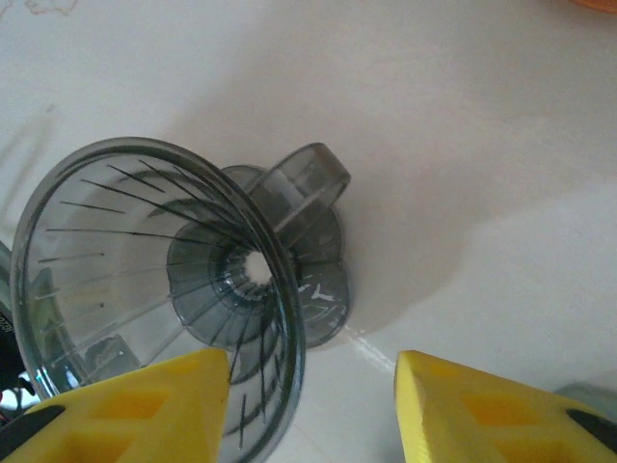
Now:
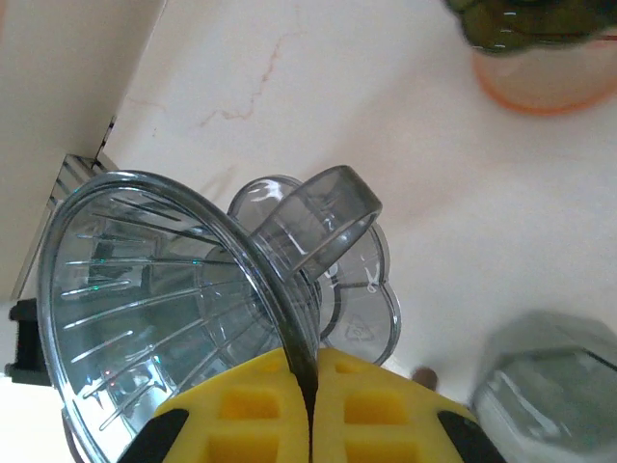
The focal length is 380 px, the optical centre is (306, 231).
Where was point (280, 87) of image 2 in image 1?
out of view
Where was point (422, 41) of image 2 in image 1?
out of view
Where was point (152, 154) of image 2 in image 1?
out of view
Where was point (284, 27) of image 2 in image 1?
out of view
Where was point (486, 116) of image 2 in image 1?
[517, 23]
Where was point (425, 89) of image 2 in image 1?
out of view
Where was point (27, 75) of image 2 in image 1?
out of view
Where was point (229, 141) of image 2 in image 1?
[43, 58]
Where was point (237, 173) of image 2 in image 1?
[61, 118]
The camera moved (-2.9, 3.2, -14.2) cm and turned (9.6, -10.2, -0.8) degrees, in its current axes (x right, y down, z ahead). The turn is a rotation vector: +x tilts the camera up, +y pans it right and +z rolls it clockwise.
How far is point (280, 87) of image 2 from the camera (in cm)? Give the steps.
Same point in image 1: out of view, so can't triangulate
Depth by eye ≈ 36.9 cm
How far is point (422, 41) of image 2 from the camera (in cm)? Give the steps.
Same point in image 1: out of view, so can't triangulate
Depth by eye ≈ 30.0 cm
